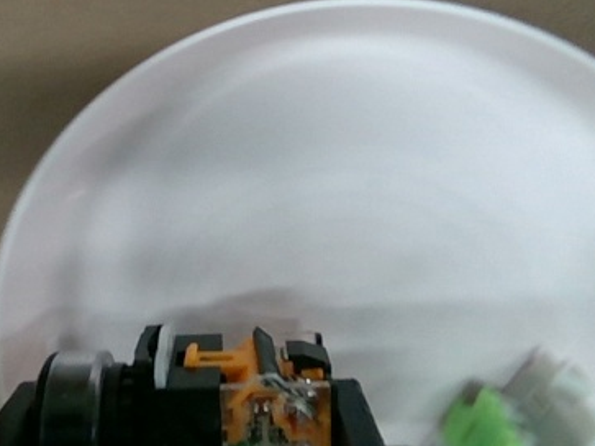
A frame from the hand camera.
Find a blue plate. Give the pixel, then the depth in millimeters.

Not in this picture

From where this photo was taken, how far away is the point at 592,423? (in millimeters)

152 millimeters

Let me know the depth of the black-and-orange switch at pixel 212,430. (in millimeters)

136 millimeters

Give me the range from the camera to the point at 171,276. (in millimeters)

165 millimeters

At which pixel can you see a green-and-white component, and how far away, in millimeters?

530,430, 162 millimeters

